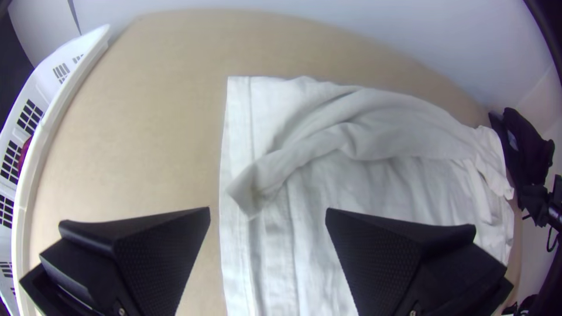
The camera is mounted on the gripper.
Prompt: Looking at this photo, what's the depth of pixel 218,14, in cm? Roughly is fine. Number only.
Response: 27

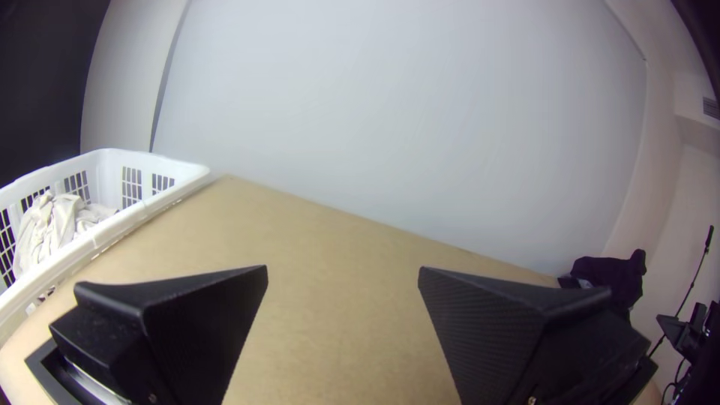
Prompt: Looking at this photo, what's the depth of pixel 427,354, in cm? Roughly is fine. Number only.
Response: 25

